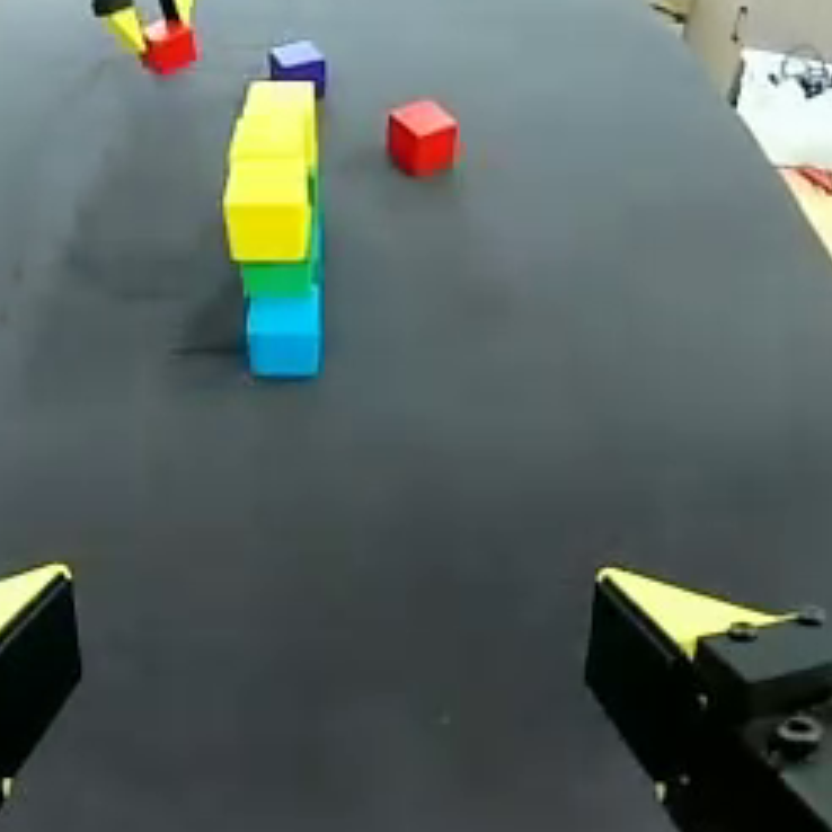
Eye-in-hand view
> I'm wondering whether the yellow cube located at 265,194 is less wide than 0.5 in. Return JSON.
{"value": false}
